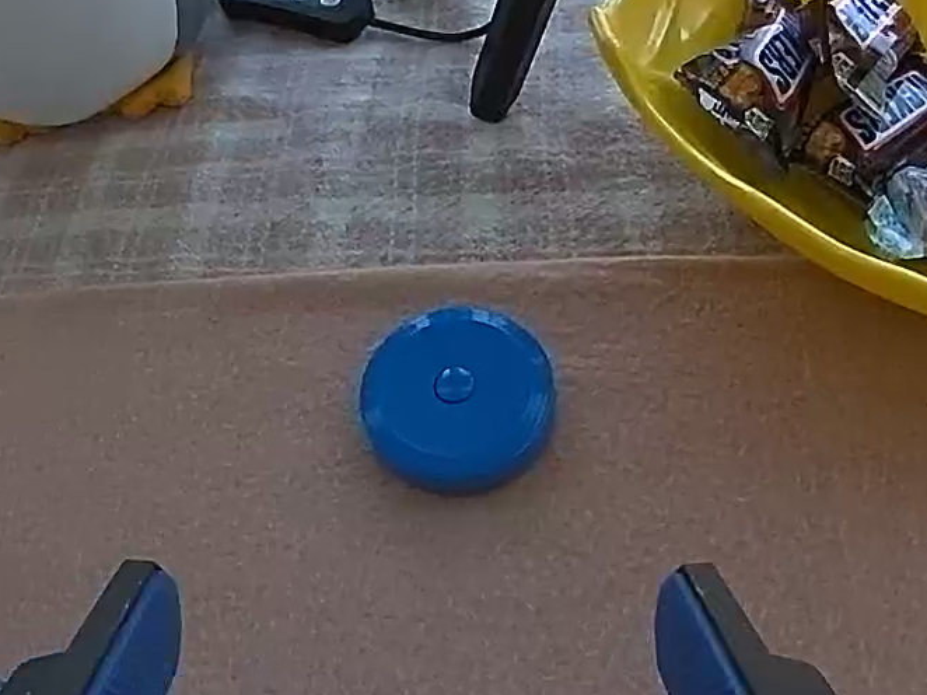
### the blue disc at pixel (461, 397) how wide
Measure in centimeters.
5.0

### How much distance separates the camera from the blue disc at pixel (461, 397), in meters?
0.216

